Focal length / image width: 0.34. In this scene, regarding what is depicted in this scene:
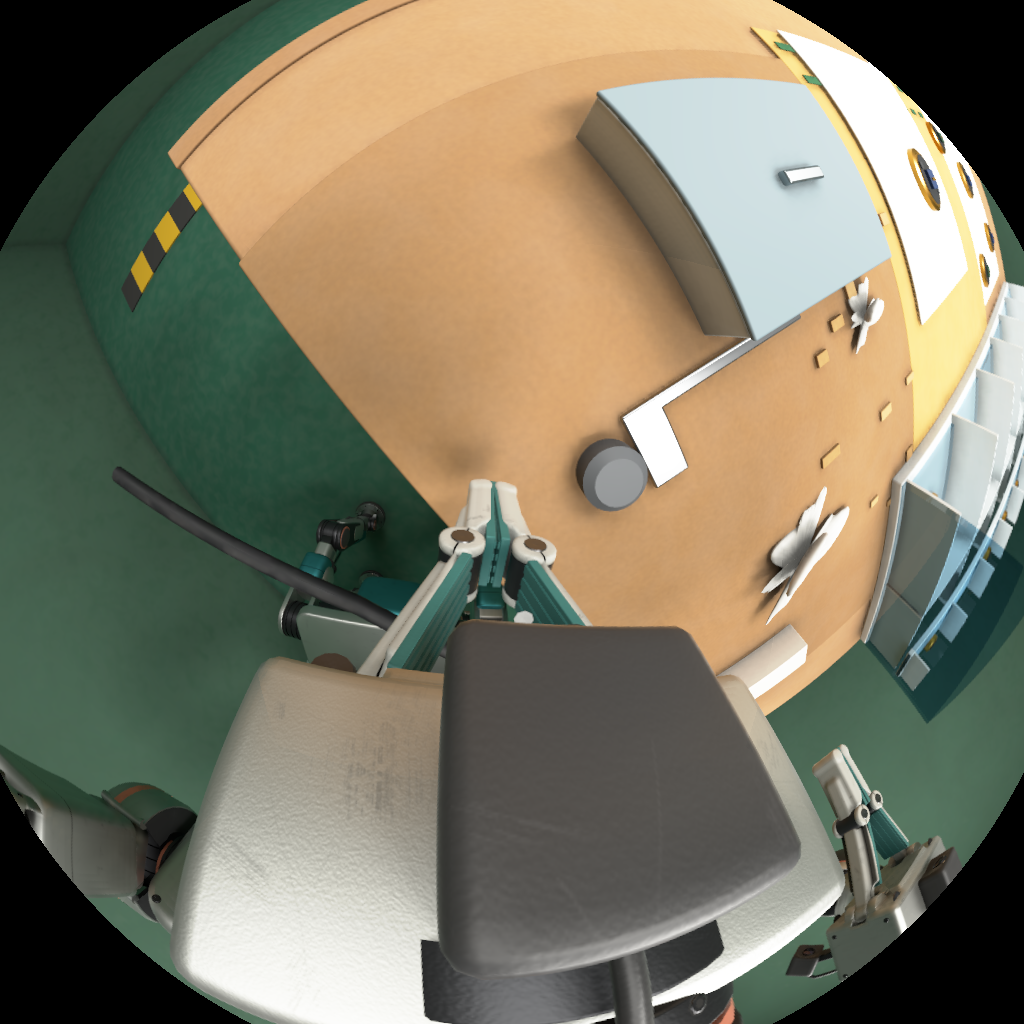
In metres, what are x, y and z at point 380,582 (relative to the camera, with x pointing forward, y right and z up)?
(0.620, -0.251, -0.135)

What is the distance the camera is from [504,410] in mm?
202

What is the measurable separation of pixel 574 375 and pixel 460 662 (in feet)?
0.641

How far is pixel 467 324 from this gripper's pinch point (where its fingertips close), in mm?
109

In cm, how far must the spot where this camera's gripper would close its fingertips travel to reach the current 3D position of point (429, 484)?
6.6

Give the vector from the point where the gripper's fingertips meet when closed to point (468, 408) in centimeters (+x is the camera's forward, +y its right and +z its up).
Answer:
(2.7, -1.5, 6.3)

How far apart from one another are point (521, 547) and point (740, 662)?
16.53 inches

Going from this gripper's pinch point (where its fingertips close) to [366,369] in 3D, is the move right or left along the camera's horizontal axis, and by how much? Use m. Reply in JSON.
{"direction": "left", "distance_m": 0.076}

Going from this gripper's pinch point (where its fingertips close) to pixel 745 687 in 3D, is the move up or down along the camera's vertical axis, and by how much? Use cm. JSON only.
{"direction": "down", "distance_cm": 3.6}

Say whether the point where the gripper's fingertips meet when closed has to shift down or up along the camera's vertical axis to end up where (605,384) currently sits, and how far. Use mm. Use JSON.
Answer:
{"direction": "up", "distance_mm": 80}

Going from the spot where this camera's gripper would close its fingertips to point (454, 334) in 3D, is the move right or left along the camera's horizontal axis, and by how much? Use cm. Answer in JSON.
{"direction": "left", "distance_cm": 2.2}

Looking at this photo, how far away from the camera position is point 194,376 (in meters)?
0.729

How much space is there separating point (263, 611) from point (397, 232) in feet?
4.307

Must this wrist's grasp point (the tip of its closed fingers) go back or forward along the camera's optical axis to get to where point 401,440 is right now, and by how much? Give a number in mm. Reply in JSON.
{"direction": "forward", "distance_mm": 32}

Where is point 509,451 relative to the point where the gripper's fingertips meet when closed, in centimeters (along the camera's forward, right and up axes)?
(4.1, 0.9, 3.9)

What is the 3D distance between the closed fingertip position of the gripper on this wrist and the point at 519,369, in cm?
8.8

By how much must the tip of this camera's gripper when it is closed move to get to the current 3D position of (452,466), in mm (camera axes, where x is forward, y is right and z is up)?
(43, -27, 30)

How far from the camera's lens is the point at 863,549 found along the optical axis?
12.04 inches

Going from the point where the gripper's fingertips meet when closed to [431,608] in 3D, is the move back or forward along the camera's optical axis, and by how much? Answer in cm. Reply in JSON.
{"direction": "back", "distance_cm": 8.3}

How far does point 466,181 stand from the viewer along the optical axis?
13.4 centimetres
